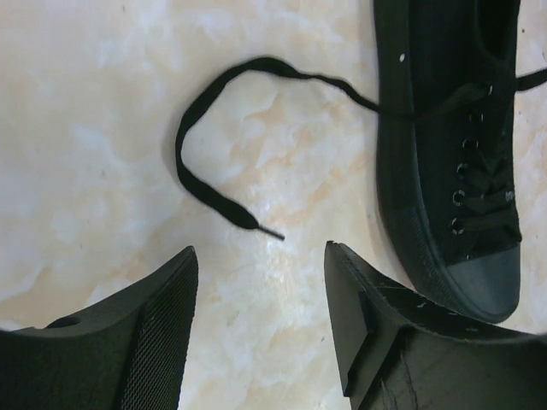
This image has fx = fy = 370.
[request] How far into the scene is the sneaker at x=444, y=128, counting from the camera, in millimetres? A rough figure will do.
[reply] 215
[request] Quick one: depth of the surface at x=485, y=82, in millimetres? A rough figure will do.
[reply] 198
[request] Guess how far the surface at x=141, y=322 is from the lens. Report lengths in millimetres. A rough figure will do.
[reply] 81
